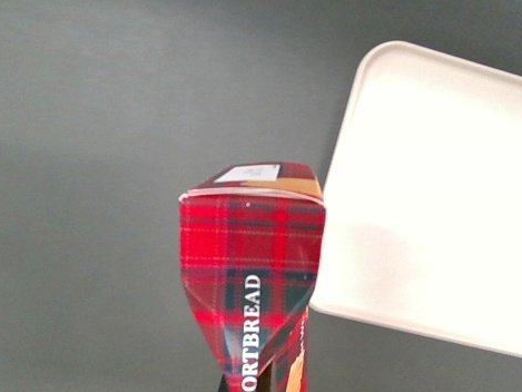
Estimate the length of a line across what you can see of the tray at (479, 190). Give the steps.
True size ≈ 27.3 cm
Edge pixels: (461, 342), (521, 77)
Size in the image = sqrt((521 - 461)^2 + (342 - 77)^2) = 272 px
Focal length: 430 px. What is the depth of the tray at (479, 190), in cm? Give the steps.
Depth = focal length * true size / size in the image = 430 * 27.3 / 272 = 43.2 cm
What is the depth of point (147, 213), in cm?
42.1
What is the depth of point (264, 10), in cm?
38.1
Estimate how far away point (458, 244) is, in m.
0.439
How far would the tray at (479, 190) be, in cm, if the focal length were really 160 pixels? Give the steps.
Depth = focal length * true size / size in the image = 160 * 27.3 / 272 = 16.1 cm
